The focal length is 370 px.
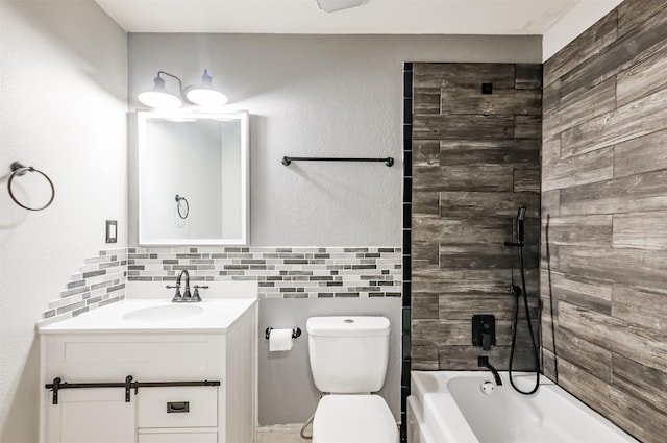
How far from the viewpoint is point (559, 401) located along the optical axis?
5.91ft

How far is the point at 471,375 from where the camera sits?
205 cm

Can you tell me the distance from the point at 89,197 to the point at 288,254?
1038 mm

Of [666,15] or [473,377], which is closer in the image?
[666,15]

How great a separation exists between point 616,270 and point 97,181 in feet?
7.96

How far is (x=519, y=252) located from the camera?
6.82ft

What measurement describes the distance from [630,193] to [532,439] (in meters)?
1.30

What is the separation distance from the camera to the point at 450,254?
6.94 feet

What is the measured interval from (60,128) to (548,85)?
96.7 inches

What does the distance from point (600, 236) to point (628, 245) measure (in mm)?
157

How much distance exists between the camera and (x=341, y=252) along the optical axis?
2.15 m

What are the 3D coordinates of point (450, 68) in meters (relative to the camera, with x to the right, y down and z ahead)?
(0.67, -0.88, 2.10)

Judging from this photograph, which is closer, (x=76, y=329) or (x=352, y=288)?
(x=76, y=329)

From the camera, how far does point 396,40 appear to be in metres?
2.13

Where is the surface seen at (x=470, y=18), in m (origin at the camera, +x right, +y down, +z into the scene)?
(0.73, -1.09, 1.97)

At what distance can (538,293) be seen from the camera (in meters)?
2.12

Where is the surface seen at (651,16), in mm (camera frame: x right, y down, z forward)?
(1205, -777, 1392)

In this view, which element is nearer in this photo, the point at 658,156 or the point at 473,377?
the point at 658,156

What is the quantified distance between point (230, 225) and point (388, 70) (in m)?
1.28

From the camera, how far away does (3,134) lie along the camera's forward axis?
4.36 ft

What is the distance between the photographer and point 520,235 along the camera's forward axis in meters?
1.98
